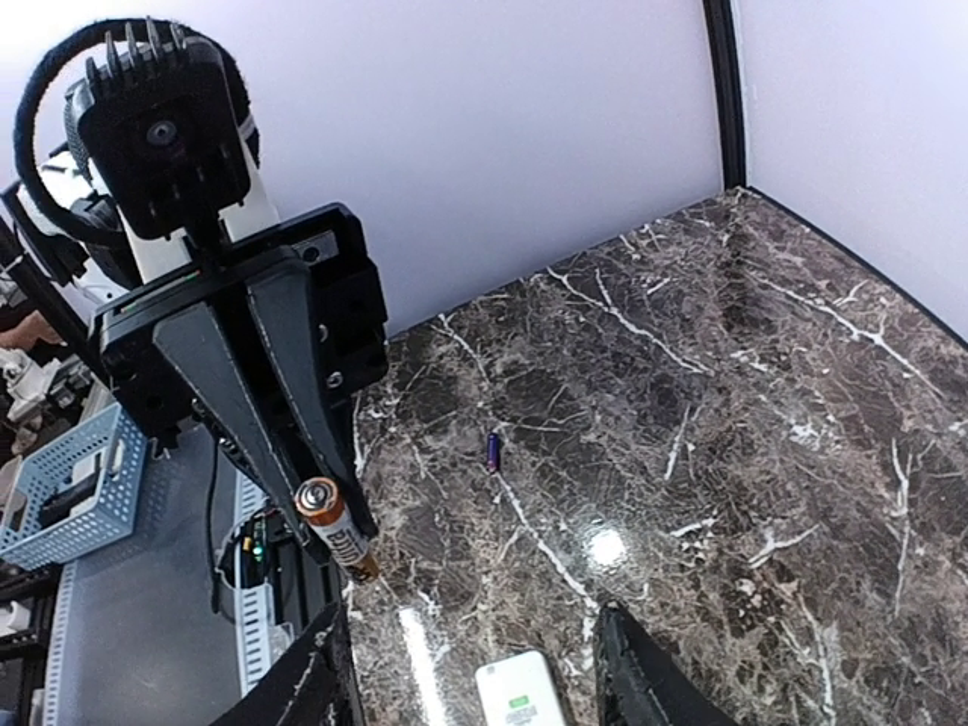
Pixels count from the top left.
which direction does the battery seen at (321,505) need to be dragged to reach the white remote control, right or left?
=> right
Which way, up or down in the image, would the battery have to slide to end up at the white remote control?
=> down
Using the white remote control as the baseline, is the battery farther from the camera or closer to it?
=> closer
